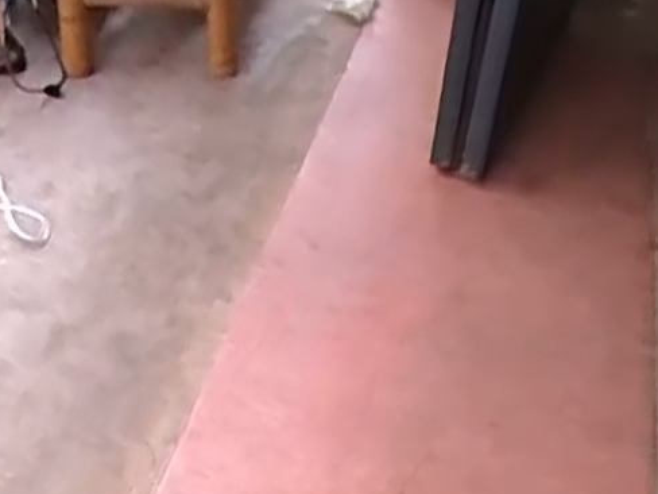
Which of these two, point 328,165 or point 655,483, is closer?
point 655,483

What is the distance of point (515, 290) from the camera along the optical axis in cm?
136.0

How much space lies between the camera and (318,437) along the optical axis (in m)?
1.128

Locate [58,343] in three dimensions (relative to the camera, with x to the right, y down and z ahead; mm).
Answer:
(-338, 121, 1250)

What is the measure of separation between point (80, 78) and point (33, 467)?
0.853 m

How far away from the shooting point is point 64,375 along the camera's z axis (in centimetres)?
119.8

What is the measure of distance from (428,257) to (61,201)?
53.6cm

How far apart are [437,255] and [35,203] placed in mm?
583

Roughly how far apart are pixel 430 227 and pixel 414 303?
16.1 cm

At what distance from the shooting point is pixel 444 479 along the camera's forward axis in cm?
109.7

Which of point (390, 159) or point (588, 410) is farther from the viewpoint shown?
point (390, 159)

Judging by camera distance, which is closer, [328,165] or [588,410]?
[588,410]

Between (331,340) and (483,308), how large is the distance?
22.4 cm

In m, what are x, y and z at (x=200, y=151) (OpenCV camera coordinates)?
(-0.197, -0.145, 1.541)

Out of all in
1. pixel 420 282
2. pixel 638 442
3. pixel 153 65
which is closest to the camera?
pixel 638 442

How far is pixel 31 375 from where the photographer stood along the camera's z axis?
1.188 m

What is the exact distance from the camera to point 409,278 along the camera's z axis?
137.0 centimetres

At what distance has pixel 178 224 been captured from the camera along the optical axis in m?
1.418

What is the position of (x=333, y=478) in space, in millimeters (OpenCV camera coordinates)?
(5, 248, 1089)

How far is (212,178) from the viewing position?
1496 millimetres

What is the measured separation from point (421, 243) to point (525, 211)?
162mm

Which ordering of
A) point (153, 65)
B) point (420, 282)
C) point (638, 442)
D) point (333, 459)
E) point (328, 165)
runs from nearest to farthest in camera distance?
point (333, 459) → point (638, 442) → point (420, 282) → point (328, 165) → point (153, 65)

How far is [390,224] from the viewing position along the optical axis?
56.94 inches
